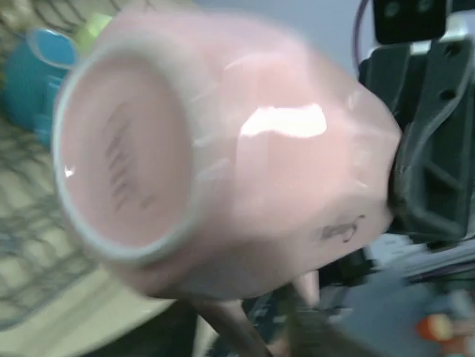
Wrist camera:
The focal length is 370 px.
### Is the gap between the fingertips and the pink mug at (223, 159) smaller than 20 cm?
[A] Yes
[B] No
A

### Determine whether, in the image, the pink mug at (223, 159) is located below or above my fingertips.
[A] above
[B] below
A

